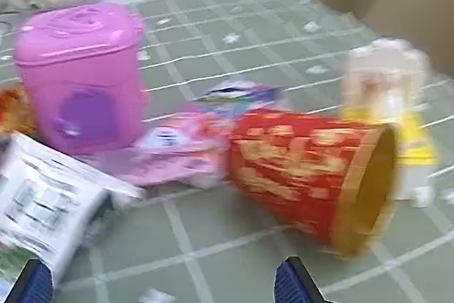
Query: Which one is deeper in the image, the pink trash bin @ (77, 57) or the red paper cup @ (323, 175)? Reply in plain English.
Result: The pink trash bin is more distant.
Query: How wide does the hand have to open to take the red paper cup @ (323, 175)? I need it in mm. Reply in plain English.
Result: I'd say 56 millimetres.
